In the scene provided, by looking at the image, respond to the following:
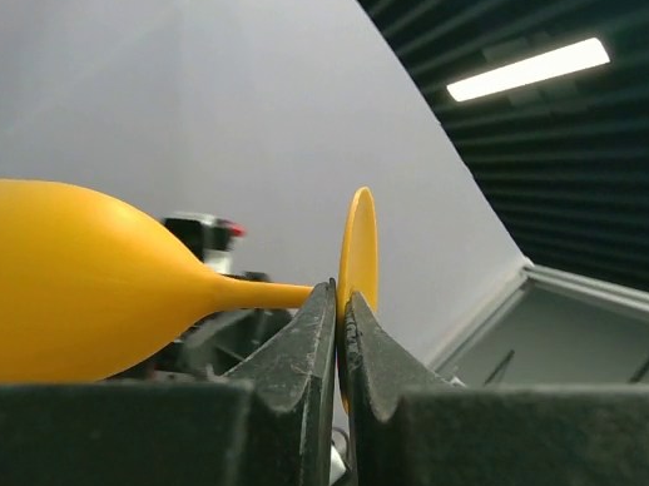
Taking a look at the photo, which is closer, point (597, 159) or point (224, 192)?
point (224, 192)

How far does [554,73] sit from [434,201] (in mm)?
1548

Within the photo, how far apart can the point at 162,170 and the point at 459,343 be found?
0.619m

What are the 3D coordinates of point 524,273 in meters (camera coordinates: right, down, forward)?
(0.397, 0.061, 0.959)

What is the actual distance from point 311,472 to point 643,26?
84.33 inches

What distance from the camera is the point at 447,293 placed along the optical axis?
0.940 meters

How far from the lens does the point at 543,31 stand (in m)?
2.036

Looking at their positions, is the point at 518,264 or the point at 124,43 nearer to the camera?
the point at 124,43

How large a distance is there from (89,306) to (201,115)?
0.683 m

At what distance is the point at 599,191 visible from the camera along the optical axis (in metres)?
2.453

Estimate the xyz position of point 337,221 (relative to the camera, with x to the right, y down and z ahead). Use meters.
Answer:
(0.024, -0.038, 0.855)

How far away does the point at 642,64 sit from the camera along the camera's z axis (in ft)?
5.853

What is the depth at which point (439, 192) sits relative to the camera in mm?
900

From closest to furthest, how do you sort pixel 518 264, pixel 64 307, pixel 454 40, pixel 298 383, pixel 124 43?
pixel 298 383 → pixel 64 307 → pixel 124 43 → pixel 518 264 → pixel 454 40

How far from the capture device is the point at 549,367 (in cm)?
283.2

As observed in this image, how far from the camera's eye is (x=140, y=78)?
0.768m

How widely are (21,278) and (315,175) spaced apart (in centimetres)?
70.4

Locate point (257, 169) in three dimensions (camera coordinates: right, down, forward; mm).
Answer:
(-110, -121, 816)

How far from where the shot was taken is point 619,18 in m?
1.732

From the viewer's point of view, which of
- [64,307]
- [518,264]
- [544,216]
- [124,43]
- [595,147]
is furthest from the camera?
[544,216]

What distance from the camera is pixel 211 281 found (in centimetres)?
17.5

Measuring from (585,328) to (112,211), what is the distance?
3264mm

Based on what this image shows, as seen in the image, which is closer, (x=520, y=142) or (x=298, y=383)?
(x=298, y=383)
